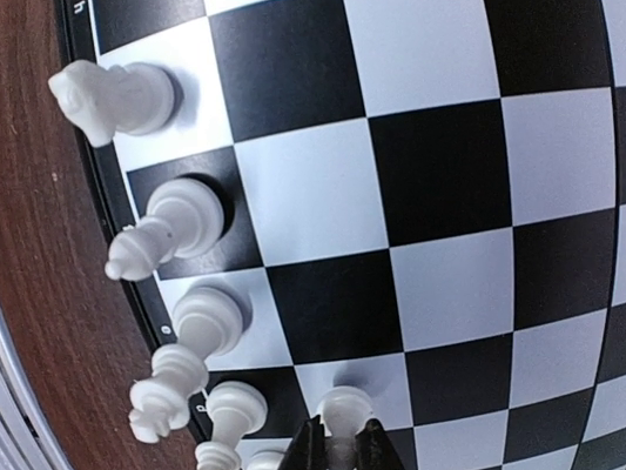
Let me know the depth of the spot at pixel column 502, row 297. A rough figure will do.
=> It's 0.10m away.
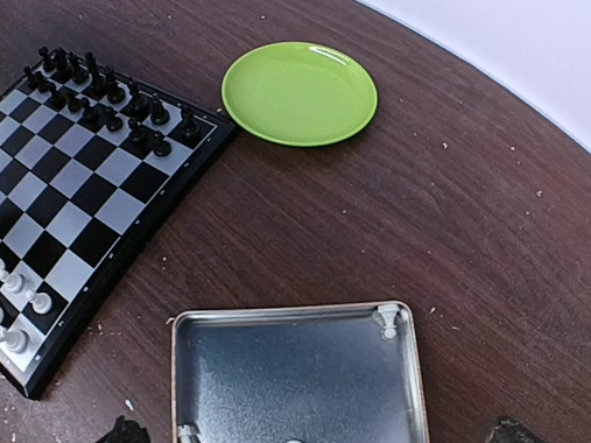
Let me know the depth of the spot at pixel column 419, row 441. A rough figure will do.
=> It's 0.24m away.
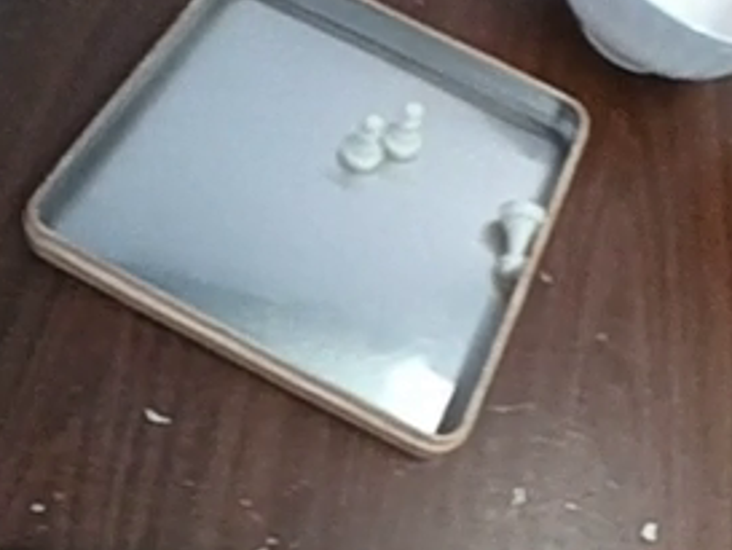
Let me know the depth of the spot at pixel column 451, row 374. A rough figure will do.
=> It's 0.32m away.
